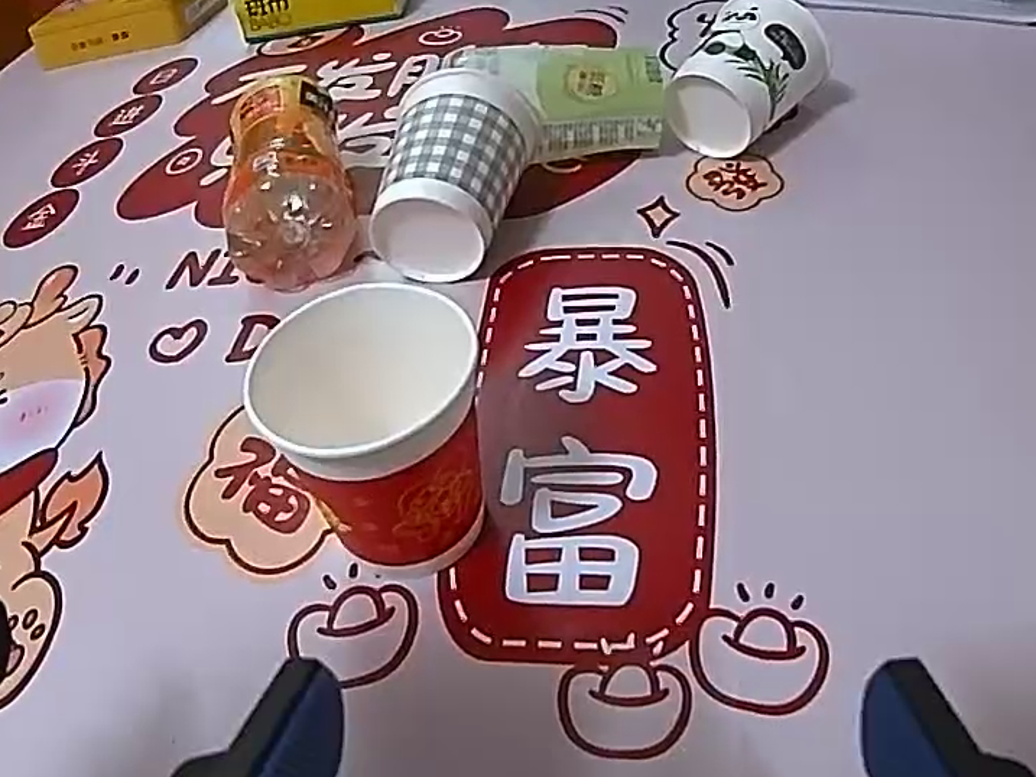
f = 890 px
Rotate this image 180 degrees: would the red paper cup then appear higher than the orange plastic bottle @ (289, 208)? yes
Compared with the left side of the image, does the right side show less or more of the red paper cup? less
